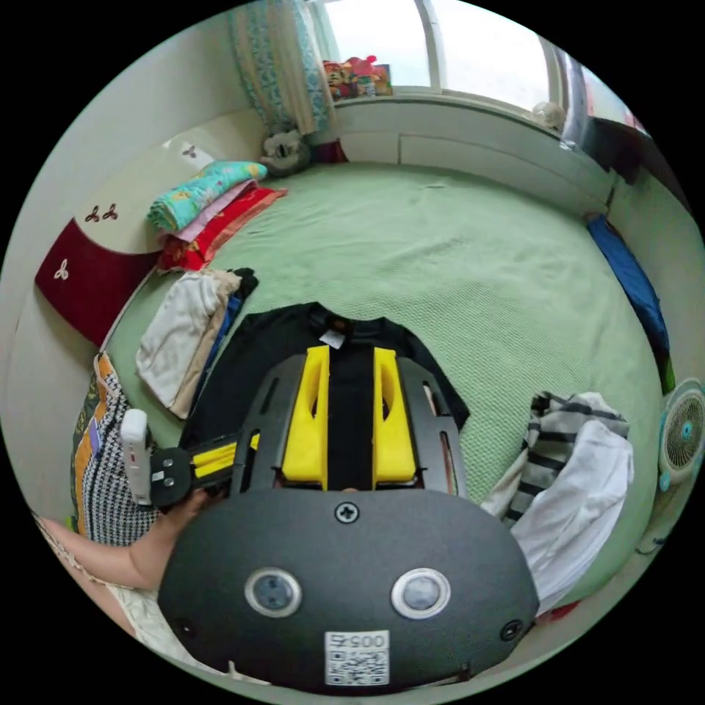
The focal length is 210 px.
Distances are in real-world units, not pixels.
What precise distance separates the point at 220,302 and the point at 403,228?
1.886ft

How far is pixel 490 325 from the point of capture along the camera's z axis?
14.73 inches

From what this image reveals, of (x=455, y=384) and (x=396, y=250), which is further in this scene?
(x=396, y=250)

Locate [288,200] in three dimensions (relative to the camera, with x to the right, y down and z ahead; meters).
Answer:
(-0.343, -0.815, 0.855)

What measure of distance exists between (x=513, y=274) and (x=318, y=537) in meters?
0.654

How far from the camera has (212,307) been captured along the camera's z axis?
40.5cm

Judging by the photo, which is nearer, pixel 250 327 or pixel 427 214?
pixel 250 327

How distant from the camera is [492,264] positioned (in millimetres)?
461

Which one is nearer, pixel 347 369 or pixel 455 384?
pixel 455 384

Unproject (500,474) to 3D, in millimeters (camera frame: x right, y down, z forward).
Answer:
(234, 188, 249)

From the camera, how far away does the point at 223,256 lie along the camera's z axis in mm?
697

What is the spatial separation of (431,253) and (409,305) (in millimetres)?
212

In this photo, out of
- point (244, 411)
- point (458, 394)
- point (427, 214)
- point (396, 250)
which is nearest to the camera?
point (458, 394)

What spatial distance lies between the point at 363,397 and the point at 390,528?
0.313m

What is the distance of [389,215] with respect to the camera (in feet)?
2.063

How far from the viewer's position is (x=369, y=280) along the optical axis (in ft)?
1.562

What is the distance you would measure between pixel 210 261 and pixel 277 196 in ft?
1.834

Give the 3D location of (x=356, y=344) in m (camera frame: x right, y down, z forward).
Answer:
(0.003, -0.026, 0.401)

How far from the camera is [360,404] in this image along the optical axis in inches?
13.74

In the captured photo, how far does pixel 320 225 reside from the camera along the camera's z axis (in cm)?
65.1

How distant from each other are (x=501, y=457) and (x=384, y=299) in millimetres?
383

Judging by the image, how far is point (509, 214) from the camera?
23.57 inches

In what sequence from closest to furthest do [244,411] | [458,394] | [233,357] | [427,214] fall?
1. [458,394]
2. [244,411]
3. [233,357]
4. [427,214]
